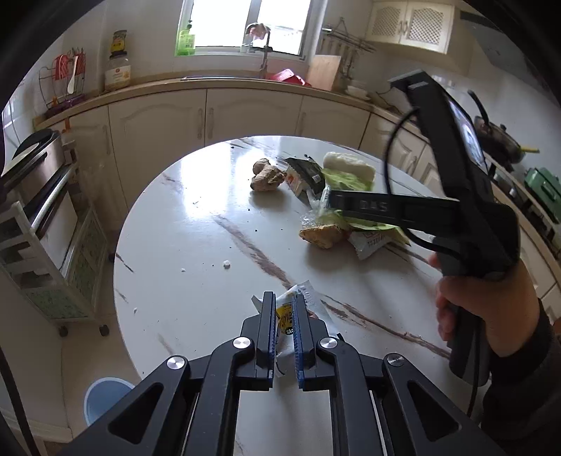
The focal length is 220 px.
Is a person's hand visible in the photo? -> Yes, on the right side.
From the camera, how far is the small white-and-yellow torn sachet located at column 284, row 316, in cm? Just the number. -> 14.2
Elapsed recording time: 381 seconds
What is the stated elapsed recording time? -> 381 seconds
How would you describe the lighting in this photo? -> The room is lit by bright daylight coming through the window.
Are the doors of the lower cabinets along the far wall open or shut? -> They are shut.
